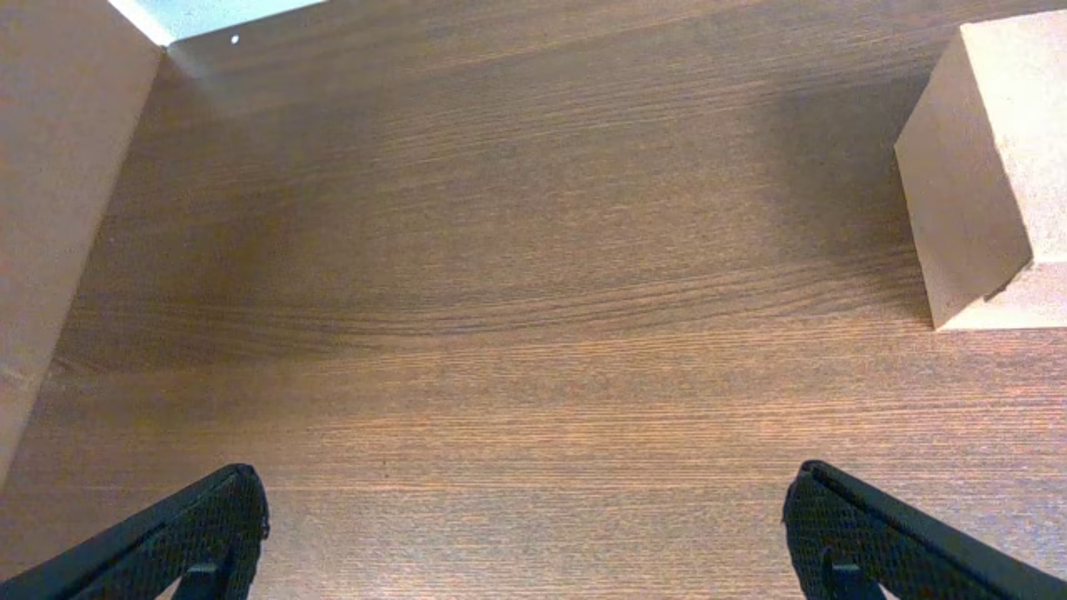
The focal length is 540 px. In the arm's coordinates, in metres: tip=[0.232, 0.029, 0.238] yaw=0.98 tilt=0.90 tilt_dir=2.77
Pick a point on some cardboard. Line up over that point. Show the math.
Cardboard: at (984, 139)
Going straight down, the gripper lands at: (646, 527)
Gap right in the picture ≈ 0.179 m
Gap up in the picture ≈ 0.168 m
Picture right, in the arm's axes = (cos(yaw), sin(yaw)) = (cos(0.98), sin(0.98)) = (0.557, 0.830)
Picture up, in the arm's axes = (-sin(yaw), cos(yaw)) = (-0.830, 0.557)
Move = gap right × picture right + gap up × picture up = 0.179 × (0.557, 0.830) + 0.168 × (-0.830, 0.557) = (-0.040, 0.242) m
Target = tip + move = (0.232, 0.029) + (-0.040, 0.242) = (0.192, 0.271) m
Length of the move = √((-0.040)² + 0.242²) = 0.245 m
Lined up before moving (within 0.02 m)? 0.245 ≥ 0.02, so no
